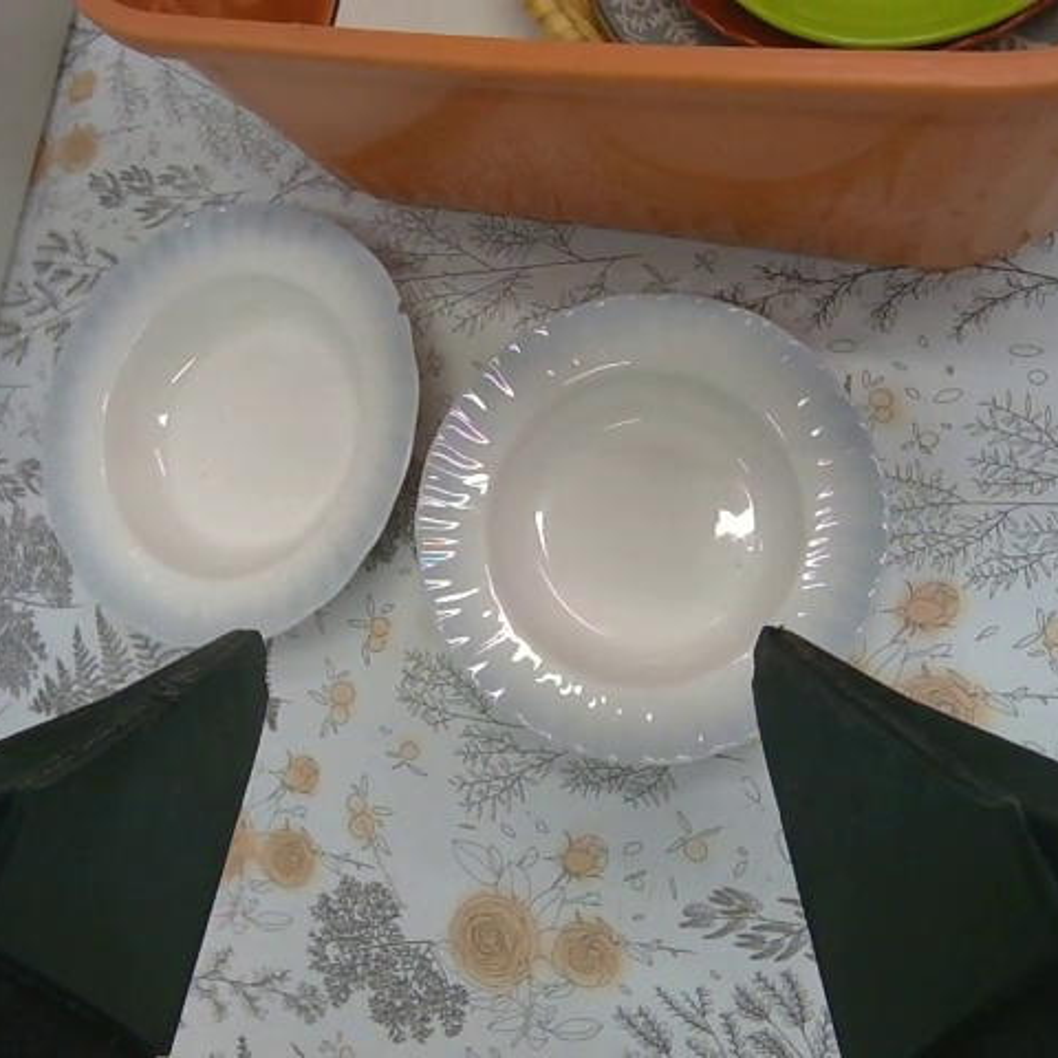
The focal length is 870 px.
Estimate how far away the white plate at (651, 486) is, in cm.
33.2
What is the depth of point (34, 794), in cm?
7.9
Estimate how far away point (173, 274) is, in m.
0.42
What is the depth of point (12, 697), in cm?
47.1
